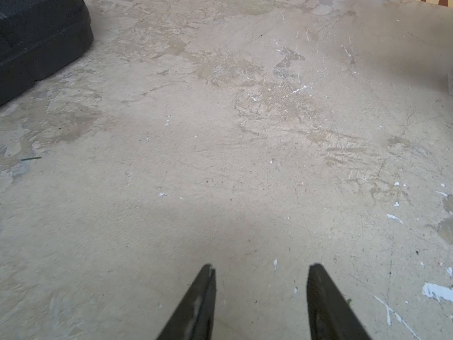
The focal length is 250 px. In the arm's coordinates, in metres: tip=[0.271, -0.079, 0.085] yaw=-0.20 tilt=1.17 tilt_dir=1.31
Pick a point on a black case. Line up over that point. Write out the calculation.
Black case: pixel (0, 21)
Going straight down, the gripper lands at: (243, 311)
Offset right in the picture ~ -0.197 m
Offset up in the picture ~ 0.161 m
Picture right, in the arm's axes = (cos(yaw), sin(yaw)) = (cos(-0.20), sin(-0.20)) = (0.980, -0.199)
Picture up, in the arm's axes = (-sin(yaw), cos(yaw)) = (0.199, 0.980)
Move = offset right * picture right + offset up * picture up = -0.197 * (0.980, -0.199) + 0.161 * (0.199, 0.980) = (-0.161, 0.197) m
Target = tip + move = (0.271, -0.079) + (-0.161, 0.197) = (0.110, 0.118) m
Distance to move = sqrt((-0.161)**2 + 0.197**2) = 0.254 m
Lined up already (within 0.02 m)? 0.254 >= 0.02, so no
